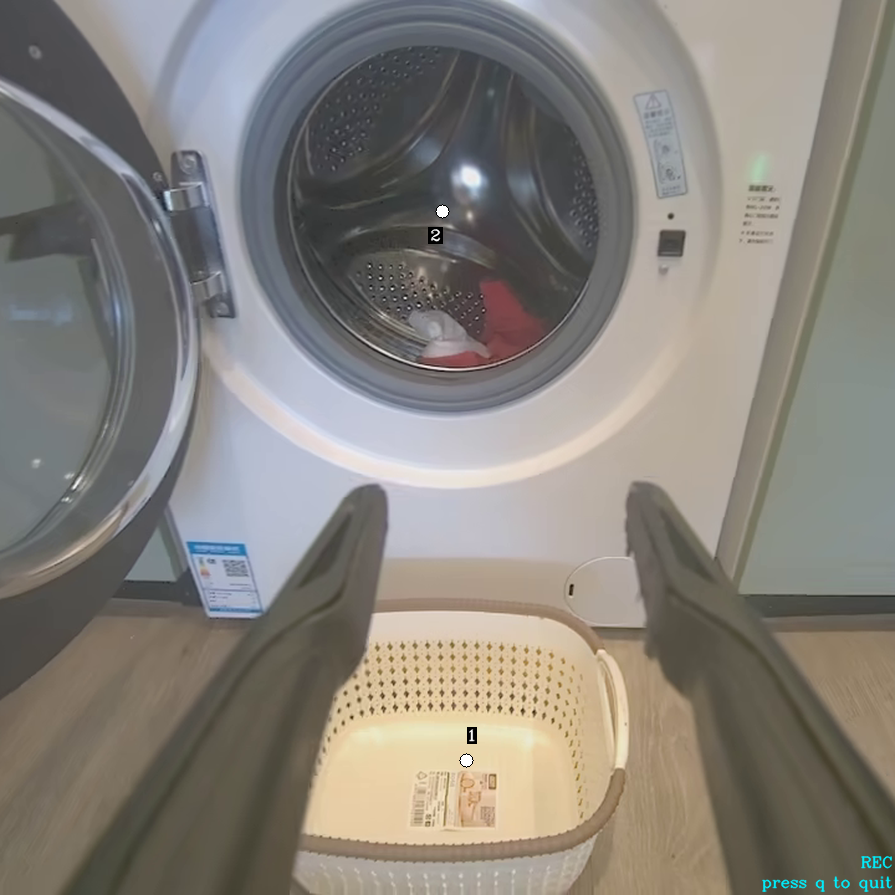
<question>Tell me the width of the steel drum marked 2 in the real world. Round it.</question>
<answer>26 cm.</answer>
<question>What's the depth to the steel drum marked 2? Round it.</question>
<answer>52 cm.</answer>
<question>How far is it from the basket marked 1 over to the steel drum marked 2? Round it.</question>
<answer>53 cm.</answer>
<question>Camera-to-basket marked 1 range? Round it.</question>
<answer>61 cm.</answer>
